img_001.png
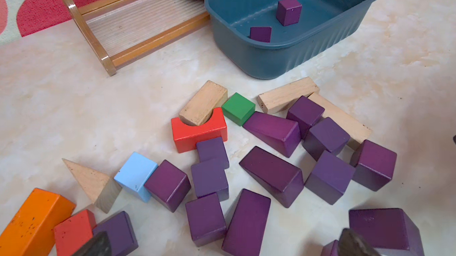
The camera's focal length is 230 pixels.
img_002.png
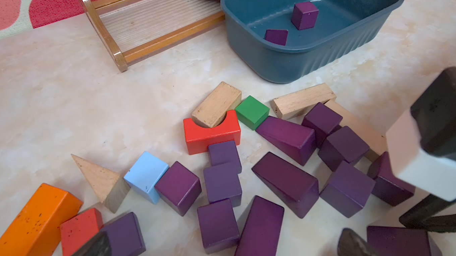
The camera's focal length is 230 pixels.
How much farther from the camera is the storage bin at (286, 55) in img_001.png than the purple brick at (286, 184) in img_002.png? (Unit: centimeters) 6.7 cm.
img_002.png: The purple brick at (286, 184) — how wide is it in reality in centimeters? 3.2 cm.
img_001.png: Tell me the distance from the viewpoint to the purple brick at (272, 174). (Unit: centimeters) 21.7 cm.
